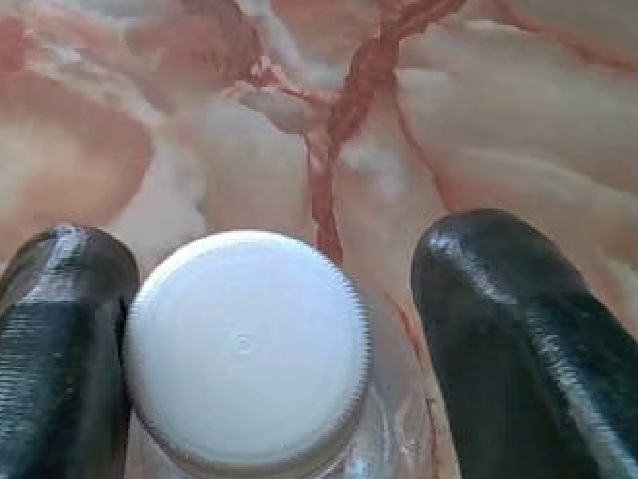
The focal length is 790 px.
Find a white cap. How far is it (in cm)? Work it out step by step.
Pixel: (247, 332)
Edge pixels: (247, 231), (247, 476)
Apparent size = 476 - 231 = 245 px
Real size ≈ 2.8 cm
Depth = focal length × real size / apparent size = 790 × 2.8 / 245 = 9.0 cm
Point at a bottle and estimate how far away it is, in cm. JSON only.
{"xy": [282, 445], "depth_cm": 8.5}
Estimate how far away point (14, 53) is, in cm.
28.2
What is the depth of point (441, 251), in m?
0.096
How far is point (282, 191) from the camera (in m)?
0.248
